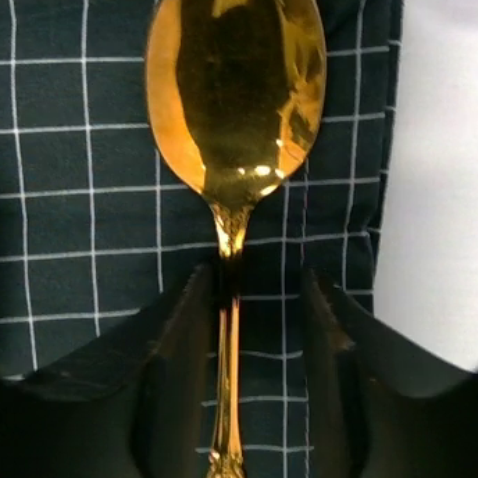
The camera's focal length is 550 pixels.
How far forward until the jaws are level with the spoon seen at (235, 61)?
It's 0.8 in.

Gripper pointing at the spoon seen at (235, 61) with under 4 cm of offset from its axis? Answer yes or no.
No.

